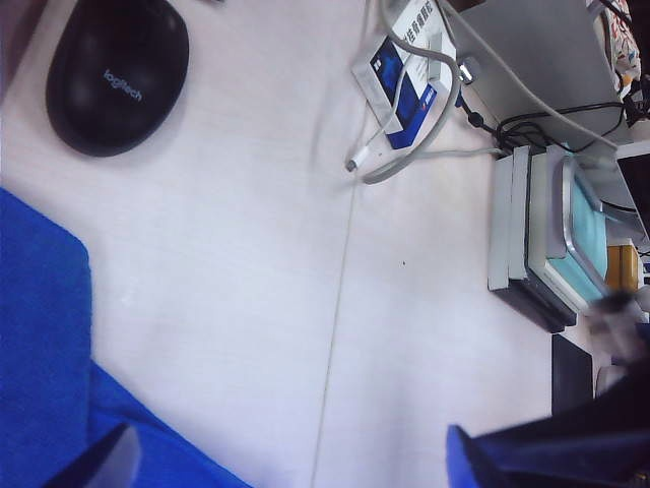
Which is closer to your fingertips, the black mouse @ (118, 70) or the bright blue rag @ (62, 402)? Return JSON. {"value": "bright blue rag"}
